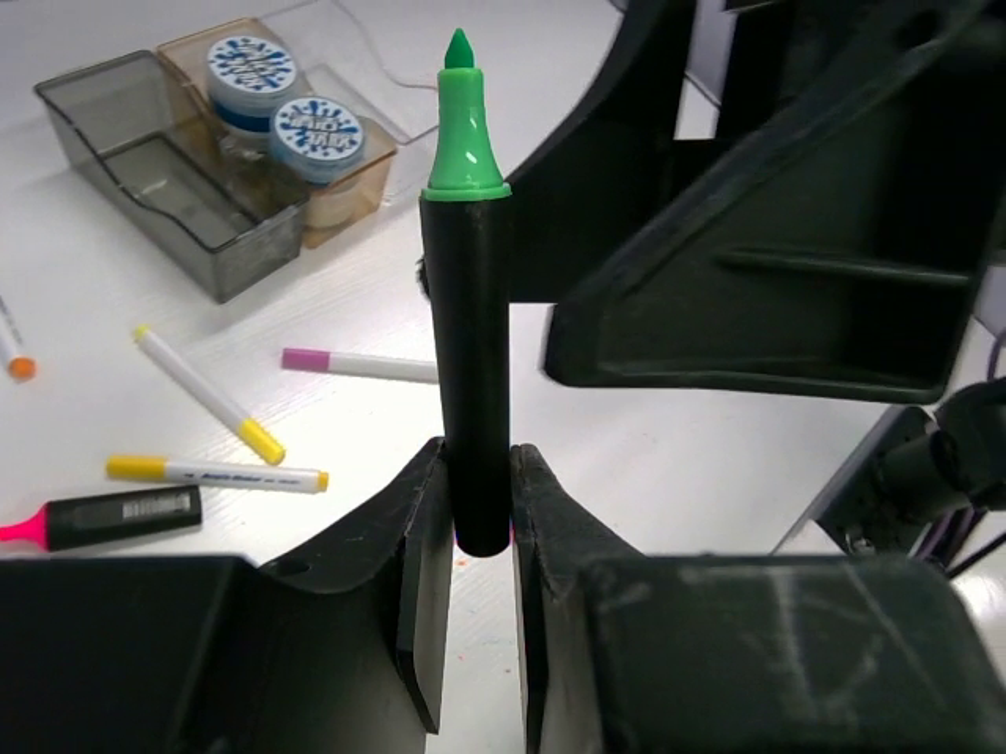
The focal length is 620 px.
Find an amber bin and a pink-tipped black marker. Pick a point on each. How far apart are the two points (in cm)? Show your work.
Amber bin: at (183, 55), depth ≈ 42.2 cm
Pink-tipped black marker: at (74, 522), depth ≈ 31.7 cm
Gap across the image ≈ 30.0 cm
Depth gap = 42.2 - 31.7 = 10.5 cm
Distance = sqrt(gap across the image^2 + depth gap^2) = sqrt(30.0^2 + 10.5^2) = 31.8 cm
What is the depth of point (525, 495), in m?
0.11
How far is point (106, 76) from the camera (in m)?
0.40
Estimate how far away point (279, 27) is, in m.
0.56
